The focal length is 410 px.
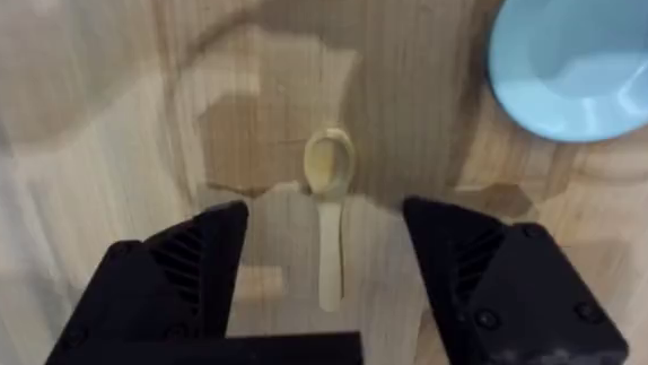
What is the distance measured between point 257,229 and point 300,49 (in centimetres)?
10.0

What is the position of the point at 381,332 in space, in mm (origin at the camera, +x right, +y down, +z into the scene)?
(34, 90, 251)

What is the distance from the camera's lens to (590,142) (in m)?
0.182

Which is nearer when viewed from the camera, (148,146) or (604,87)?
(604,87)

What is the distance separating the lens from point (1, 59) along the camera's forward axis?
0.658ft

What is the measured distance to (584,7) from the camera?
0.154 meters

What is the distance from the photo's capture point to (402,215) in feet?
0.691

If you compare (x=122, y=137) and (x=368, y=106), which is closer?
(x=368, y=106)

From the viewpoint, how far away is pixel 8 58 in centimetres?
20.0

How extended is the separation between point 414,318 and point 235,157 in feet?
0.452

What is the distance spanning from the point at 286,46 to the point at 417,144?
0.243ft

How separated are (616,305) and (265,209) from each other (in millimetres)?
193

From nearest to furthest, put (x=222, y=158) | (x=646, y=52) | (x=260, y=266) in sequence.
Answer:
(x=646, y=52) → (x=222, y=158) → (x=260, y=266)

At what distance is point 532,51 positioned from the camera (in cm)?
16.2

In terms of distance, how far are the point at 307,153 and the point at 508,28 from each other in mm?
100

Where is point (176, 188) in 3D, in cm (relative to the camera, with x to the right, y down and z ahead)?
(-7.9, 0.3, 22.1)

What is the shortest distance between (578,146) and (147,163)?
0.684ft

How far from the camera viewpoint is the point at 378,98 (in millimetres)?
185

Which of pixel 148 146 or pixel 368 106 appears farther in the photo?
pixel 148 146

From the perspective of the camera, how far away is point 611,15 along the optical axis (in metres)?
0.154

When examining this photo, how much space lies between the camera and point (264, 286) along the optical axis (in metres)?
0.246

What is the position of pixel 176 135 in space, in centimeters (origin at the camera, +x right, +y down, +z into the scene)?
(-7.4, -2.4, 20.7)

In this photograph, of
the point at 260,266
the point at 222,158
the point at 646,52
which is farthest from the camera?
the point at 260,266
